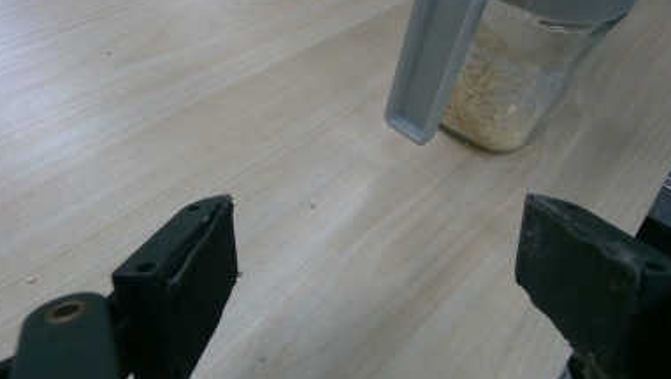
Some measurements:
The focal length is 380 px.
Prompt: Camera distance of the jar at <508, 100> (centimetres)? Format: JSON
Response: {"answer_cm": 15.7}

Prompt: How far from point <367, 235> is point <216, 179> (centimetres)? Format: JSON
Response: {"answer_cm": 6.8}

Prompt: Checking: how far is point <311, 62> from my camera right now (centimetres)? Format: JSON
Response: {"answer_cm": 21.7}

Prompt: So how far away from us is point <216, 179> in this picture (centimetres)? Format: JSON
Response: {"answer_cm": 16.3}

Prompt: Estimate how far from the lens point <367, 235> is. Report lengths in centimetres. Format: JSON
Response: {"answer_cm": 15.2}

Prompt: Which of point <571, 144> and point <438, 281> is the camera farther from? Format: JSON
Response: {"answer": "point <571, 144>"}

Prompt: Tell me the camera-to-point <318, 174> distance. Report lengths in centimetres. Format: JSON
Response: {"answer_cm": 16.9}

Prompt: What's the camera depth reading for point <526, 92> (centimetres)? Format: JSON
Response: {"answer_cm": 15.2}

